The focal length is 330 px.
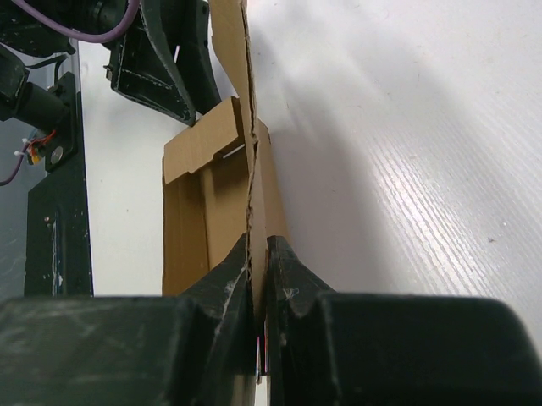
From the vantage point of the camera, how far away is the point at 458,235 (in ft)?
0.742

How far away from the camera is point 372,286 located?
24.2 centimetres

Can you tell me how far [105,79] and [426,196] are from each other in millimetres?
519

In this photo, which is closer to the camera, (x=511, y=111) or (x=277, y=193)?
(x=511, y=111)

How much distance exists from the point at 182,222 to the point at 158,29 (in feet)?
0.557

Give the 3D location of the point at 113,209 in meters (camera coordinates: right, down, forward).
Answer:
(-0.196, 0.011, 0.418)

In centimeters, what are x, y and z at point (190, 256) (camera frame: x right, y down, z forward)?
(-6.9, 4.9, 29.2)

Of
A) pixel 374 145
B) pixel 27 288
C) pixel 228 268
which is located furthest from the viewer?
pixel 27 288

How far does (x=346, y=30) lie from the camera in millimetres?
329

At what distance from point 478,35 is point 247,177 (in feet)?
0.738

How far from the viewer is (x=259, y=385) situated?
10.17 inches

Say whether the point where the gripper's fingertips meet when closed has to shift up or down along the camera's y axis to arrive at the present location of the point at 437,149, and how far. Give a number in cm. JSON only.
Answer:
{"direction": "up", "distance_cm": 5.8}

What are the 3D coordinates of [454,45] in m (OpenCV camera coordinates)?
(0.153, -0.128, 0.270)

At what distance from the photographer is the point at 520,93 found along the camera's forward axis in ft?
0.772

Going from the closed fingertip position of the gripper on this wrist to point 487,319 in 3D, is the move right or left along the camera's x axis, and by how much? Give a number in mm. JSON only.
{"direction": "right", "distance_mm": 24}

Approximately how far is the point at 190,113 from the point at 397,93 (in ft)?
0.597

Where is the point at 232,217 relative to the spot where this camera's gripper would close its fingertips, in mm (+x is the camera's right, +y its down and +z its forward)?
(-32, -2, 163)

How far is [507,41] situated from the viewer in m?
0.251

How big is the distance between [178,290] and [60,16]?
11.79 inches

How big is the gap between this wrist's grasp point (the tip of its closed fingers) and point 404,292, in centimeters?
13.5

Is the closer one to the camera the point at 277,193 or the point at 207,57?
the point at 277,193

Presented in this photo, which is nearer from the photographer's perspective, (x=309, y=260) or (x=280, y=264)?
(x=280, y=264)

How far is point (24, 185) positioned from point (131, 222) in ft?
0.985

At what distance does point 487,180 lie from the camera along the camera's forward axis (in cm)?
22.8

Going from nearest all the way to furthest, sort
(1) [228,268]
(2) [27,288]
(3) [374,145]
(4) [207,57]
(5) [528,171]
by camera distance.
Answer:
(1) [228,268] → (5) [528,171] → (3) [374,145] → (4) [207,57] → (2) [27,288]

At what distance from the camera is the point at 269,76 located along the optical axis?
1.179 feet

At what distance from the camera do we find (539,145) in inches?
8.66
